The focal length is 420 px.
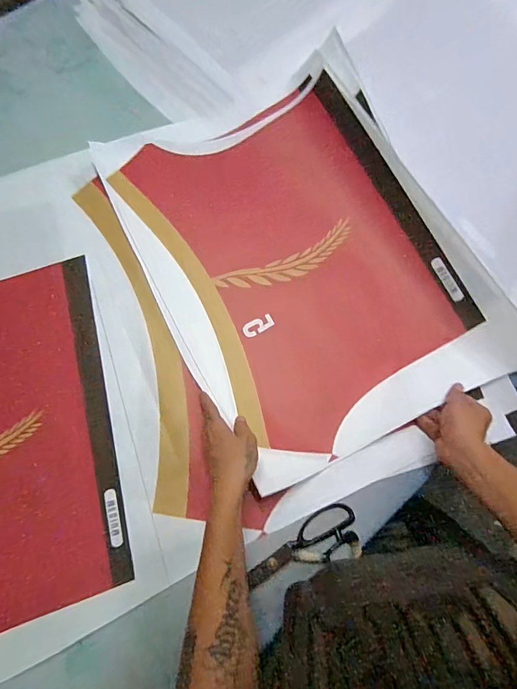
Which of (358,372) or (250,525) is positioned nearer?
(250,525)

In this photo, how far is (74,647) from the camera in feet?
1.809

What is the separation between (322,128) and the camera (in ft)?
2.363

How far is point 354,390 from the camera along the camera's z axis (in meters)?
0.643

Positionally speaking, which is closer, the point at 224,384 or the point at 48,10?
the point at 224,384

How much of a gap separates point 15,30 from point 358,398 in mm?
971

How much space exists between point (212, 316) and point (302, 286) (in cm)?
15.3

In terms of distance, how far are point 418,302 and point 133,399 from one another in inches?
18.26

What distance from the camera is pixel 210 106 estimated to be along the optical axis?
79.2cm

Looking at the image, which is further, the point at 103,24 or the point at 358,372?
the point at 103,24

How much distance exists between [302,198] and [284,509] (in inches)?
19.65

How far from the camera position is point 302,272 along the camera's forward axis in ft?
2.241

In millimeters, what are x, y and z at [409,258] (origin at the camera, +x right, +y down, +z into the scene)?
(242, -137, 666)

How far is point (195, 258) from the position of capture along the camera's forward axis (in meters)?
0.695

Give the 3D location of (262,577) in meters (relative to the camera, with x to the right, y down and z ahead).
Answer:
(0.005, 0.296, 0.545)

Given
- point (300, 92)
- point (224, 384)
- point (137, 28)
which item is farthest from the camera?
point (137, 28)

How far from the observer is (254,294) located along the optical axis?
677mm

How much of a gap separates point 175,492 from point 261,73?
2.509 ft

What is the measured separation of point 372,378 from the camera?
64.7cm

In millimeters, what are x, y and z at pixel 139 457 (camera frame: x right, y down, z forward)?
(-170, 162, 607)

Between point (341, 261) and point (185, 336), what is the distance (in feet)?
0.922

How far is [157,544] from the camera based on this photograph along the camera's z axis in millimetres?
569

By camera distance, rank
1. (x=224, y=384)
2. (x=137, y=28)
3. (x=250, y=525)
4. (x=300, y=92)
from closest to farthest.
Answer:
(x=250, y=525)
(x=224, y=384)
(x=300, y=92)
(x=137, y=28)
